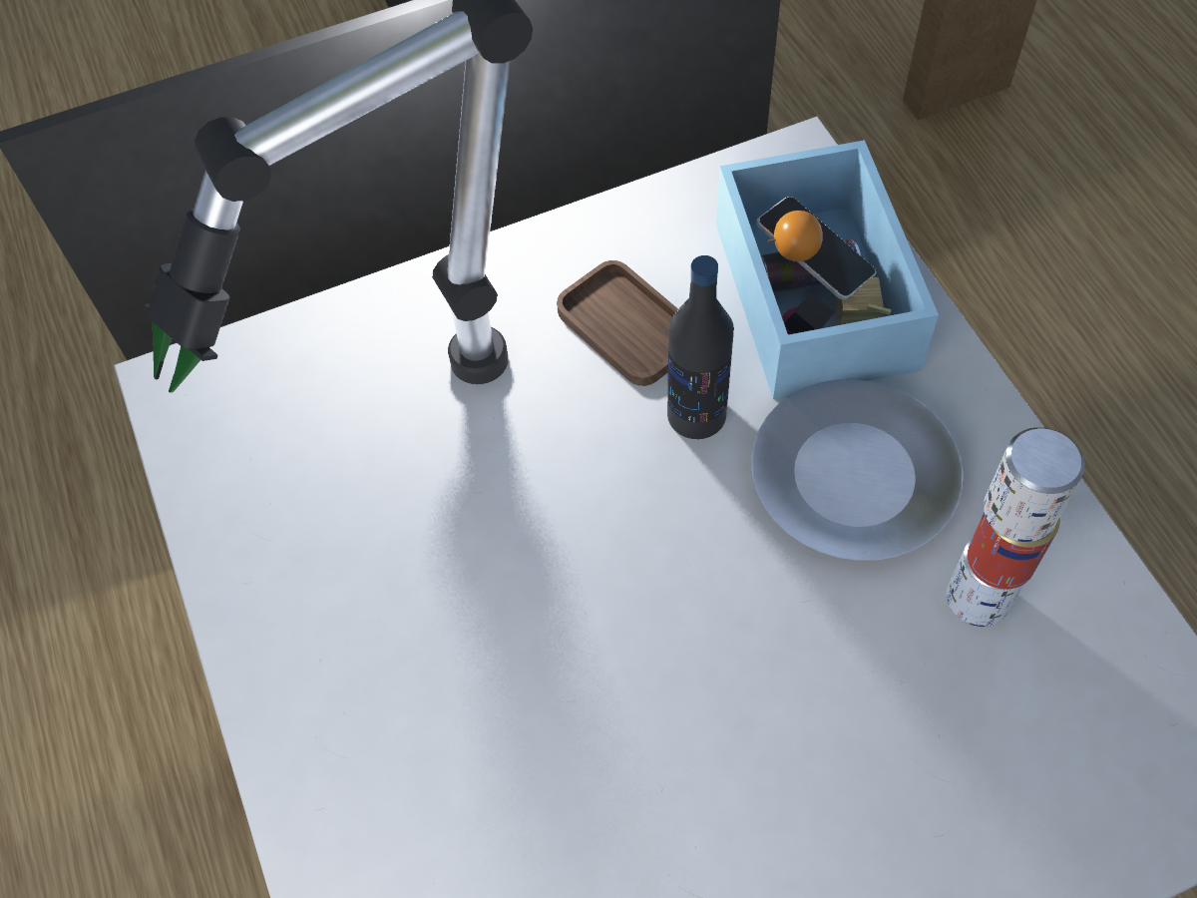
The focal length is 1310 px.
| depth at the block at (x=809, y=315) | 5.4 ft |
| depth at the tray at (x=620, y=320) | 5.8 ft |
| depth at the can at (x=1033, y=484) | 4.1 ft |
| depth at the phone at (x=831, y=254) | 5.7 ft |
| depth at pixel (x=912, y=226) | 9.5 ft |
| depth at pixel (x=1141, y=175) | 9.7 ft |
